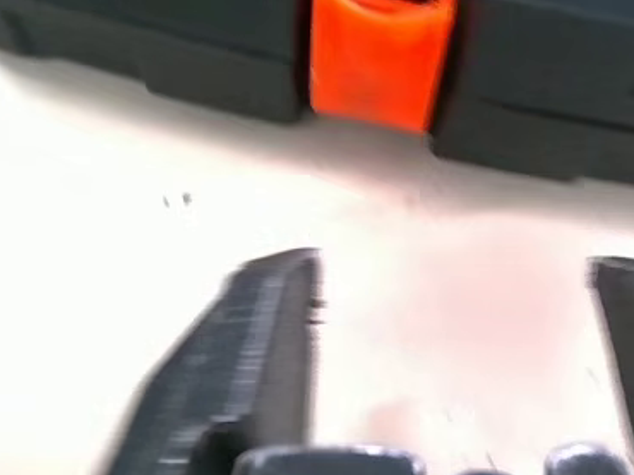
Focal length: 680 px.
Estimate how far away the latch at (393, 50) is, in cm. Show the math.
True size ≈ 2.8 cm
Edges: (311, 32), (445, 62)
Apparent size = sqrt((445 - 311)^2 + (62 - 32)^2) = 137 px
Depth = focal length * true size / apparent size = 680 * 2.8 / 137 = 13.9 cm
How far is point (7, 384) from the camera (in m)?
0.131
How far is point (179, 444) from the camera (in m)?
0.062
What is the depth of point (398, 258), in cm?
16.3
